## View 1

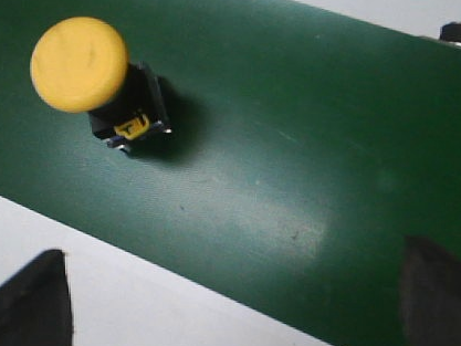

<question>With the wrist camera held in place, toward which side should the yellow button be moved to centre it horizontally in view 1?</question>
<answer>right</answer>
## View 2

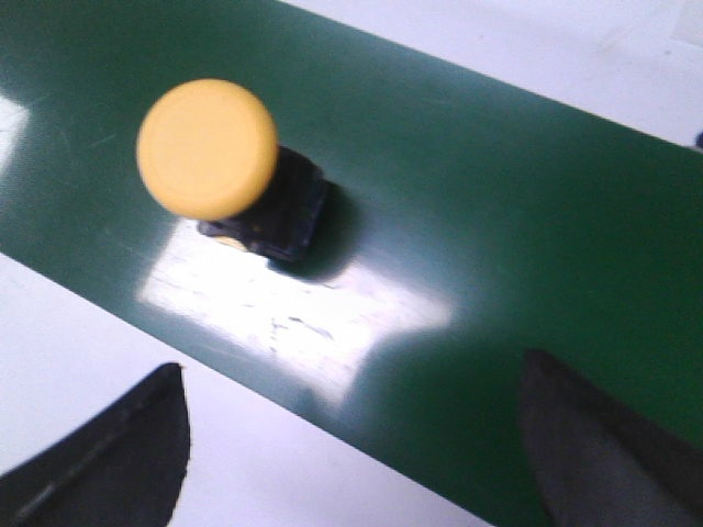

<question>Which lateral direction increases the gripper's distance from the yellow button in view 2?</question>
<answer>right</answer>
